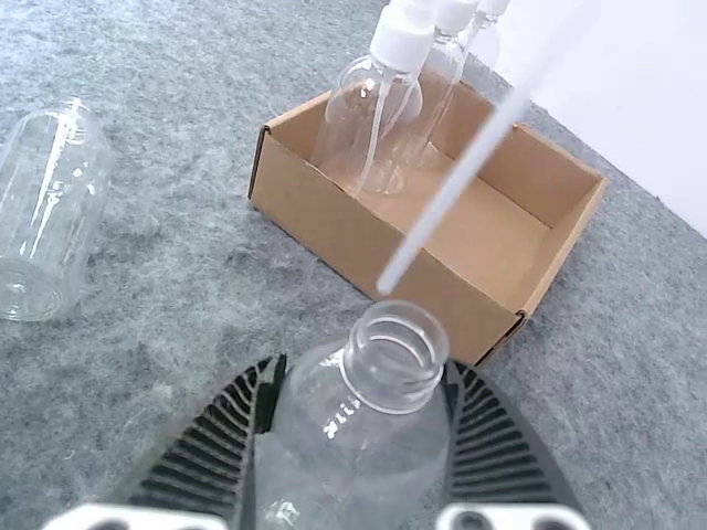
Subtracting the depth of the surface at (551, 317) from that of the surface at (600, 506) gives -0.058 m.
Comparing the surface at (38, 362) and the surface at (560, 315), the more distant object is the surface at (560, 315).
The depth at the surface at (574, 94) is 0.437 m.
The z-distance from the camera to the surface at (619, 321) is 0.278 m.
